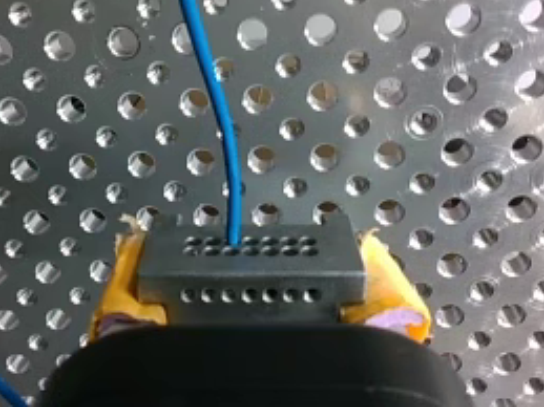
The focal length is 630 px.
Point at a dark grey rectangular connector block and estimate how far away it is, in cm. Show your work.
Position in the image: (278, 280)
Opposite edges: (139, 274), (361, 268)
Size in pixels = √((361 - 139)² + (274 - 268)²) = 222 px
True size ≈ 4.0 cm
Distance from the camera = focal length · true size / size in pixels = 630 · 4.0 / 222 = 11.4 cm
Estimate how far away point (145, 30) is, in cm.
19.1
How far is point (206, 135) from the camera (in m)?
0.202
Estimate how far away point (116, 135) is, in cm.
20.6
